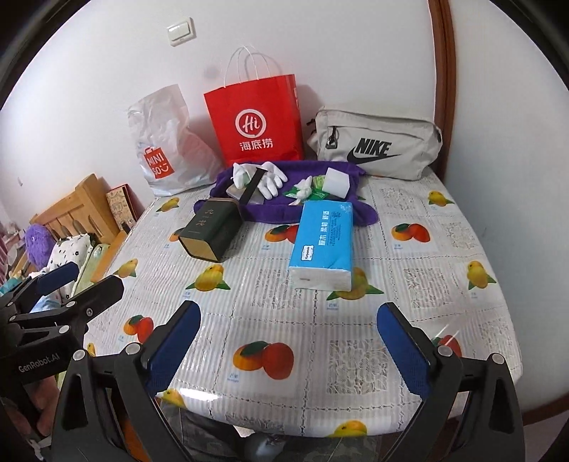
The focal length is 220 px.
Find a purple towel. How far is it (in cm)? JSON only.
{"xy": [275, 210], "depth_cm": 43.3}
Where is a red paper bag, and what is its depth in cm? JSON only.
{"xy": [255, 116], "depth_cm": 49.7}
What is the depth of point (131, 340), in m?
0.29
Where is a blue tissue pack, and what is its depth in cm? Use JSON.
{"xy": [320, 258], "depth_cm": 29.9}
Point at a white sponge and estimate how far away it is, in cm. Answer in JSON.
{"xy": [336, 182], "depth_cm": 42.1}
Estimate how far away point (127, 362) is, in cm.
5.4
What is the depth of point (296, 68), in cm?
49.3
